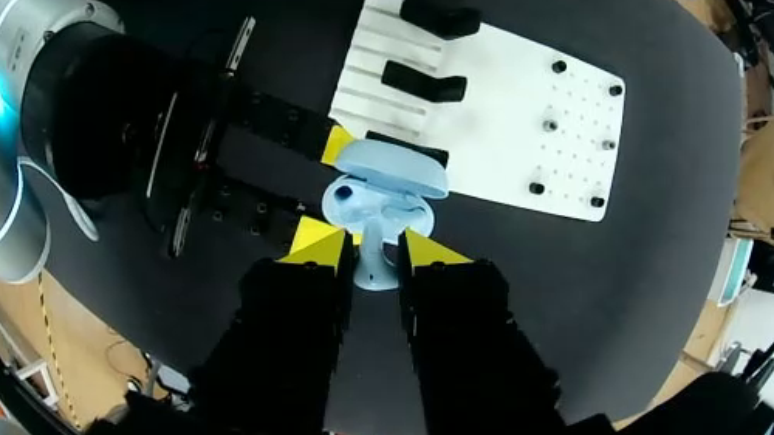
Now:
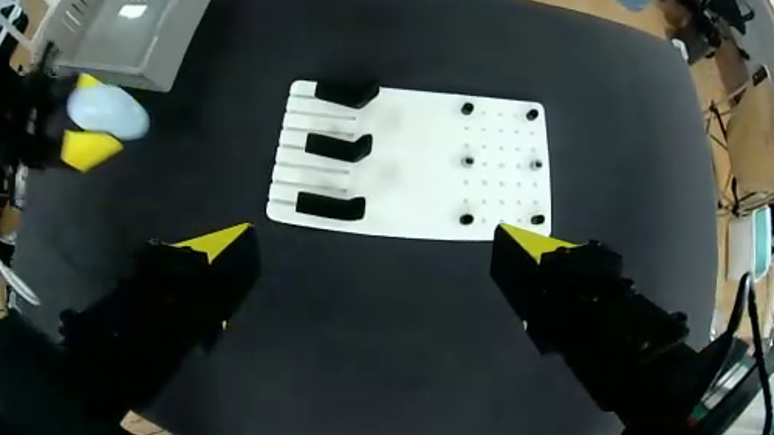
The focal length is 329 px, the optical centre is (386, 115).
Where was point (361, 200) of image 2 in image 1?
[442, 149]
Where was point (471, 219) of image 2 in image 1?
[541, 188]
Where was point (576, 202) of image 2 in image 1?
[631, 191]
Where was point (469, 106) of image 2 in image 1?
[562, 64]
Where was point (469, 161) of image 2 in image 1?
[551, 126]
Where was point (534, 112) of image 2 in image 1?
[618, 88]
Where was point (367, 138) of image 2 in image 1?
[461, 79]
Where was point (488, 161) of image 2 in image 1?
[567, 130]
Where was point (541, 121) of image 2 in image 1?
[620, 99]
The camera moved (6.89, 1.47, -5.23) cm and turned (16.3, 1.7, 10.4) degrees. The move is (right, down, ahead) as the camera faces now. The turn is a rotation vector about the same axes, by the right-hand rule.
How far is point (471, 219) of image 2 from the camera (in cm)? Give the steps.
Match in image 1: (541, 188)
Lens distortion: too large to triangulate
Depth by eye ≈ 30.1 cm
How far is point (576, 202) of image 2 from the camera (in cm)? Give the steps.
Match in image 1: (631, 191)
Lens distortion: too large to triangulate
Depth by eye ≈ 31.9 cm
